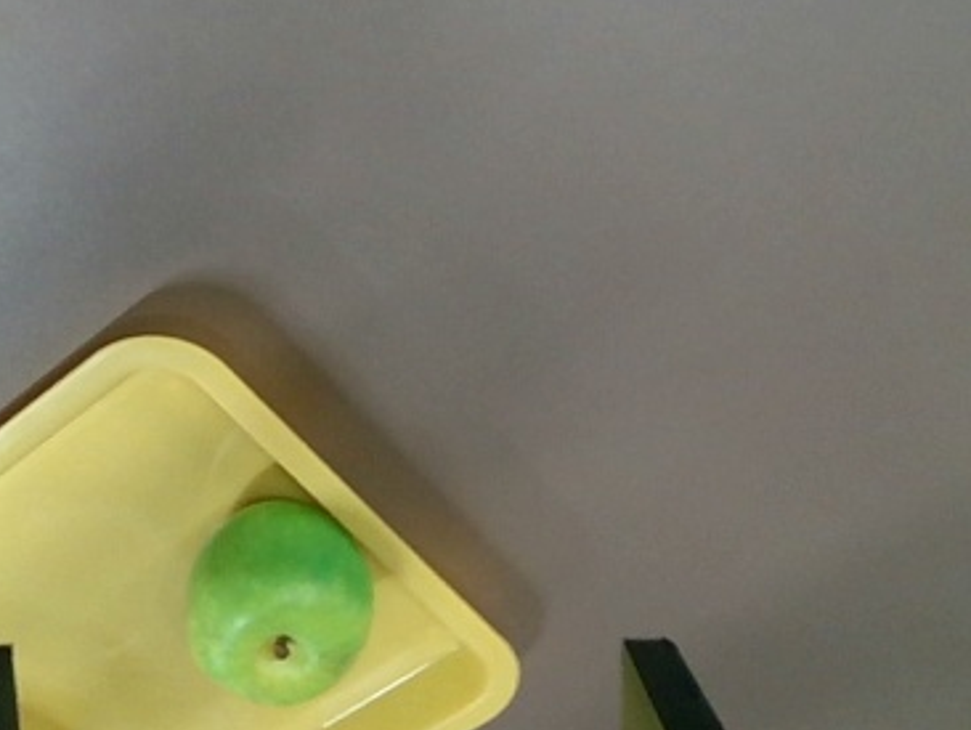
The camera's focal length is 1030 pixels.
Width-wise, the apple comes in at 8.0 centimetres.
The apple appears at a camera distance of 41.2 centimetres.
